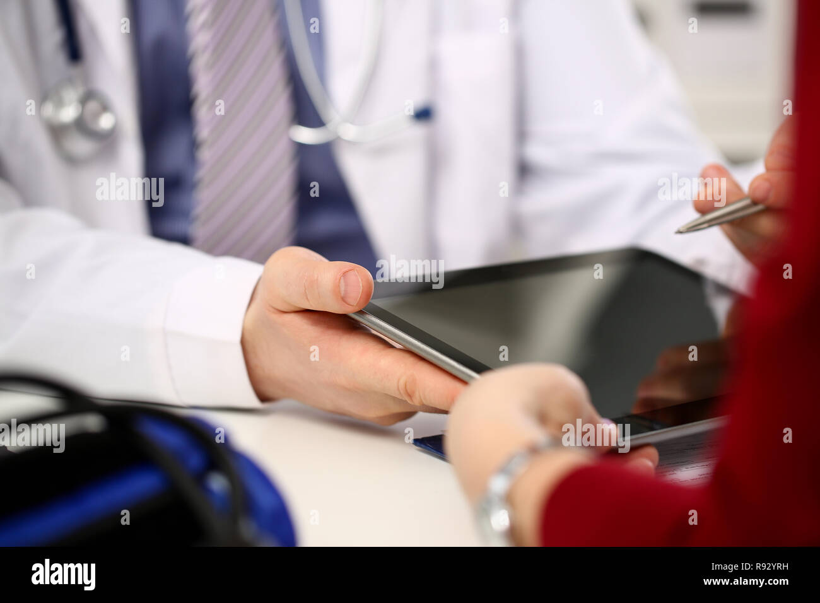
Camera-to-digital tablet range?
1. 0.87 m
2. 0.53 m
2. 0.53 m
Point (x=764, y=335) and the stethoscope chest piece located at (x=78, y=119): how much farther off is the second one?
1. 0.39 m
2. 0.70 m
1. 0.39 m
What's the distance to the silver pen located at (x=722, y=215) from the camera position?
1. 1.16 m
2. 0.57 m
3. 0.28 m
2. 0.57 m
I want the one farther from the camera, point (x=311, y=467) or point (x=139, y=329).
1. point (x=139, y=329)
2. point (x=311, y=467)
1. point (x=139, y=329)
